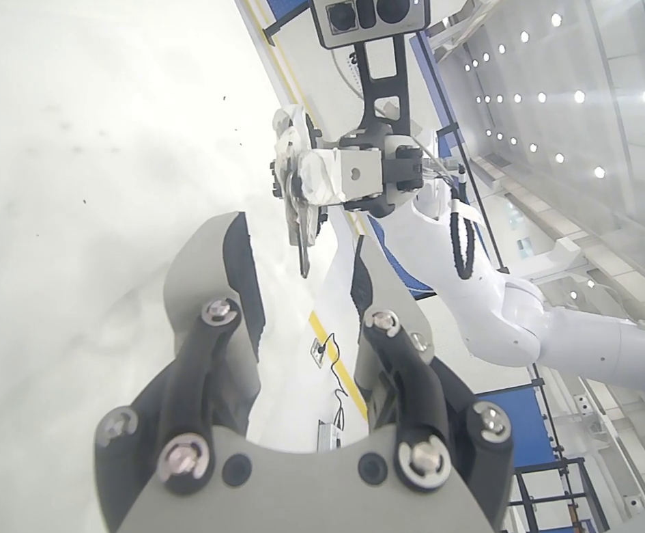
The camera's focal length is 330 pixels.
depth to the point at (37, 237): 6.9 inches
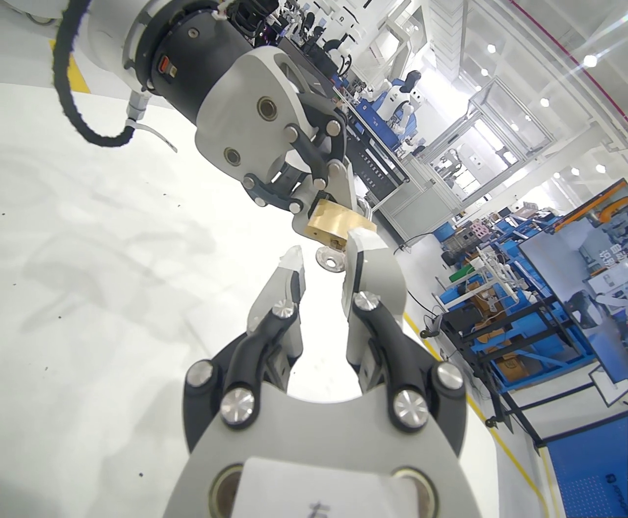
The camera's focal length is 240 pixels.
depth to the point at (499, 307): 100.1 inches
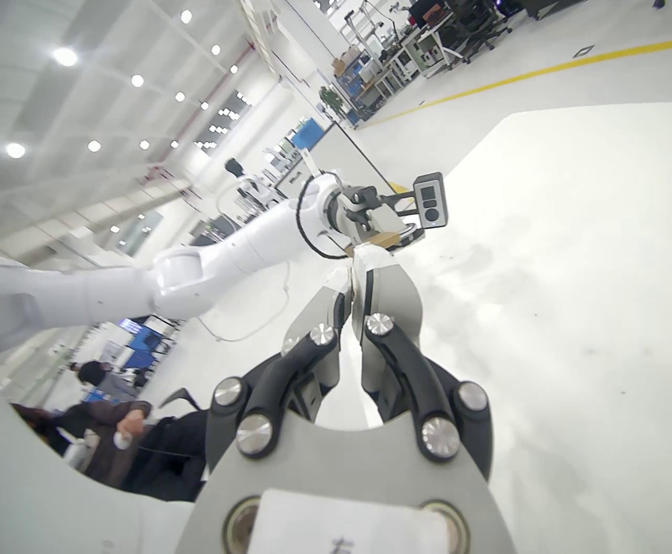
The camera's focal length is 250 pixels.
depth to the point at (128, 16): 108.4 inches
